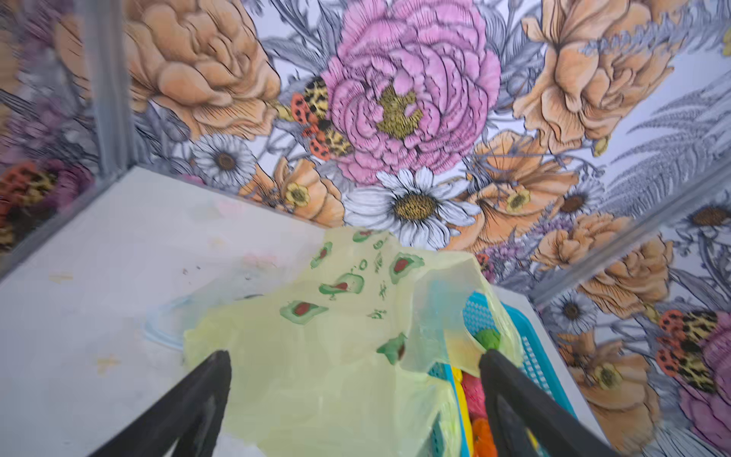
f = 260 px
**Question:** How far is the spot at pixel column 594, row 244 from me, looking through this camera (inches)? Round it.
**Answer:** 29 inches.

**Question:** So is the spot at pixel column 226, row 176 further from the camera than 46 inches, would you say?
**Answer:** Nope.

**Question:** Does the spot at pixel column 453, row 107 appear deeper in the image than the spot at pixel column 642, row 406?
**Answer:** Nope.

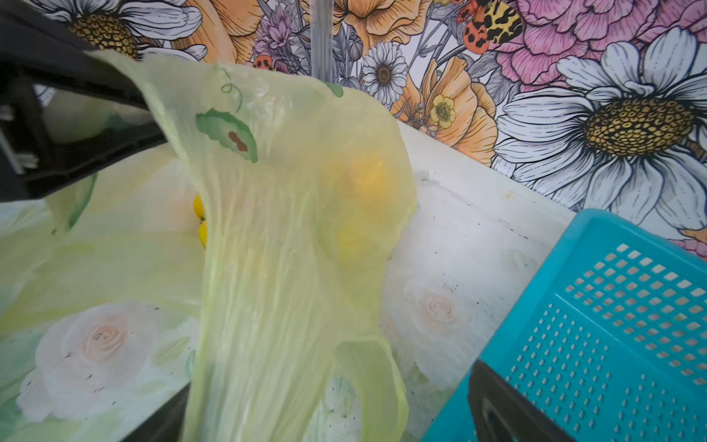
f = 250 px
**Question:** How far is the spot at pixel column 66, row 183 from me, looking through this camera (inches)? Round it.
**Answer:** 4 inches.

**Question:** So is the spot at pixel column 583, row 295 further from the camera than 5 inches, would you say?
**Answer:** Yep.

**Question:** Does the spot at pixel column 288, row 30 appear deeper in the image than the spot at pixel column 609, row 317?
**Answer:** Yep.

